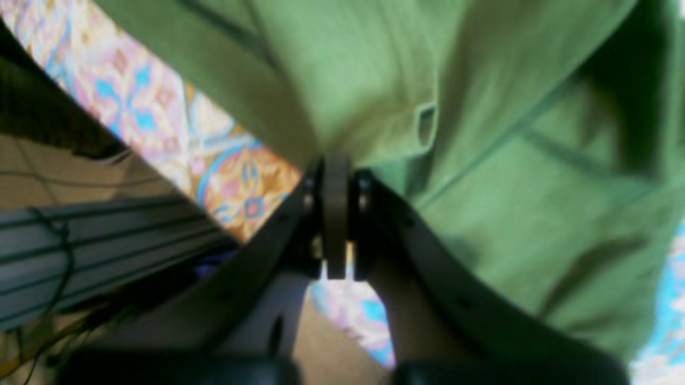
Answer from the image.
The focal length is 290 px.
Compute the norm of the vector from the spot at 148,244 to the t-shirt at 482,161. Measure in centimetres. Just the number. 29.8
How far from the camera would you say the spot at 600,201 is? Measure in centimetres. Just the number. 14.0
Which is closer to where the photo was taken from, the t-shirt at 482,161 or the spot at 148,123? t-shirt at 482,161
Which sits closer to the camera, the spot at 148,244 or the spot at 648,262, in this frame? spot at 648,262
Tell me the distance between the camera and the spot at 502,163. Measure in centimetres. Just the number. 14.7
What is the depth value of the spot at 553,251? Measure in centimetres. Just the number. 14.6
